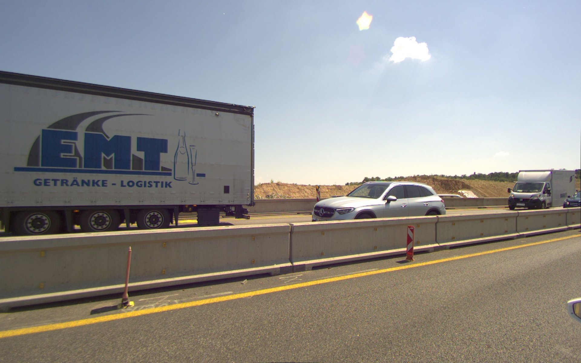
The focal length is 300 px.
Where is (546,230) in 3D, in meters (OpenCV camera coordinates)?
(8.87, 1.58, 10.39)

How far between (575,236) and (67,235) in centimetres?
1281

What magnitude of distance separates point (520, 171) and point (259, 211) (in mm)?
23325

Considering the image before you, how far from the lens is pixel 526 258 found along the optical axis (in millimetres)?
6251

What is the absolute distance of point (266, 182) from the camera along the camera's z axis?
10.0 metres

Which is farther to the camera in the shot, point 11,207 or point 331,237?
point 11,207

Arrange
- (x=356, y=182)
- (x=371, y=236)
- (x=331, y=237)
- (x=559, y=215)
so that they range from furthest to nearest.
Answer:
(x=356, y=182), (x=559, y=215), (x=371, y=236), (x=331, y=237)

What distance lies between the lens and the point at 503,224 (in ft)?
29.3

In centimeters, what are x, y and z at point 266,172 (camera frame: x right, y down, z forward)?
(-88, -37, 996)

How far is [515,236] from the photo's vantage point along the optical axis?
898 cm

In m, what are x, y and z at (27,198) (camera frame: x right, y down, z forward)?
(-6.43, 0.36, 7.23)

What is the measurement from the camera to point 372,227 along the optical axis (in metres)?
6.07

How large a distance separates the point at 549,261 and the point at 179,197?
904cm

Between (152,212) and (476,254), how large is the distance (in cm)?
856

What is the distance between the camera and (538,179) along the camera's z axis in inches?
868

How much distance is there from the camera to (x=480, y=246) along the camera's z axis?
24.8 feet

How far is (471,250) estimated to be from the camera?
691 centimetres

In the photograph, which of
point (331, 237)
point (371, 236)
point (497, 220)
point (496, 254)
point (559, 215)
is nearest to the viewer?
point (331, 237)

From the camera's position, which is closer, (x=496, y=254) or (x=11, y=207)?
(x=496, y=254)

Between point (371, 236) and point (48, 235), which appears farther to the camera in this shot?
point (371, 236)

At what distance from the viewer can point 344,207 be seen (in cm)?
883

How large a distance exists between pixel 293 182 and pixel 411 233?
63580 mm

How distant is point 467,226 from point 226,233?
657cm
